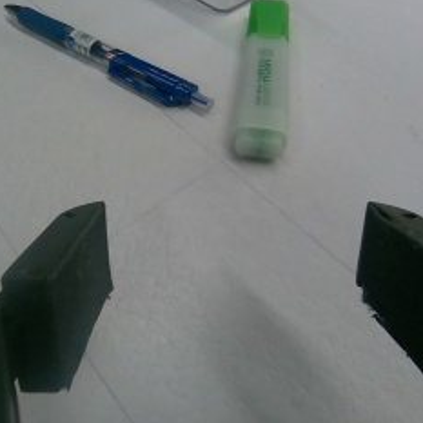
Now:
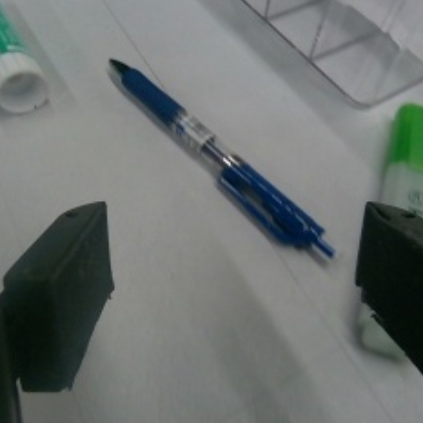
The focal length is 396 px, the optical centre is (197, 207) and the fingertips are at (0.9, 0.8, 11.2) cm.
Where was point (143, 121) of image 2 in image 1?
[43, 48]
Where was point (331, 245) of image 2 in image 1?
[205, 95]
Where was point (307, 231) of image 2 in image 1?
[184, 90]
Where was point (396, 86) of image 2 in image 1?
out of view
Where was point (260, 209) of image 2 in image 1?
[145, 84]
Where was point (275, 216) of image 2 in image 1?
[157, 86]
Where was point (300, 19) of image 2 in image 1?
out of view
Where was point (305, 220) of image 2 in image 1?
[181, 81]
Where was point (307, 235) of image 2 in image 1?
[185, 93]
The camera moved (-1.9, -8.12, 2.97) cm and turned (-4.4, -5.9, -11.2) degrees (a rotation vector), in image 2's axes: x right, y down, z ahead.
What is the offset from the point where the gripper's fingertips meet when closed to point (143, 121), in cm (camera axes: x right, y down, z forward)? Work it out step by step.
Match in image 1: (43, 48)
Lens distortion: small
With the camera's turn undone = (43, 48) rotated by (4.4, 5.9, 11.2) degrees = (120, -6)
Shift in y = -6 - 121 = -127 px
Pixels from centre = -6 - 207 = -213 px
Depth = (focal length × move down - pixels from centre × move ahead) / shift = (396 × (-8.12) - (-213) × 2.97) / (-127) = (-3215.52 - (-632.61)) / (-127) = -2582.91 / (-127) = 20.3 cm
Right of the camera = (x - centre x) × depth / focal length = (143 - 197) × 20.3 / 396 = -2.8 cm
Down from the camera = (y - centre y) × depth / focal length = (121 - 207) × 20.3 / 396 = -4.4 cm
From the fingertips = (right, down, depth) - fingertips = (-2.8, -4.4, 20.3) - (0.9, 0.8, 11.2) = (-3.7, -5.2, 9.1) cm
Would closing now pinch that exact spot? no
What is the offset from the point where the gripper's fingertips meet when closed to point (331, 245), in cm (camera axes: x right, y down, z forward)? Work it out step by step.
Match in image 1: (205, 95)
Lens distortion: small
With the camera's turn undone = (205, 95) rotated by (4.4, 5.9, 11.2) degrees = (272, 68)
Shift in y = 68 - 245 = -177 px
Pixels from centre = 68 - 207 = -139 px
Depth = (focal length × move down - pixels from centre × move ahead) / shift = (396 × (-8.12) - (-139) × 2.97) / (-177) = (-3215.52 - (-412.83)) / (-177) = -2802.69 / (-177) = 15.8 cm
Right of the camera = (x - centre x) × depth / focal length = (331 - 197) × 15.8 / 396 = 5.3 cm
Down from the camera = (y - centre y) × depth / focal length = (245 - 207) × 15.8 / 396 = 1.5 cm
From the fingertips = (right, down, depth) - fingertips = (5.3, 1.5, 15.8) - (0.9, 0.8, 11.2) = (4.4, 0.7, 4.6) cm
Would closing now pinch that exact spot? no
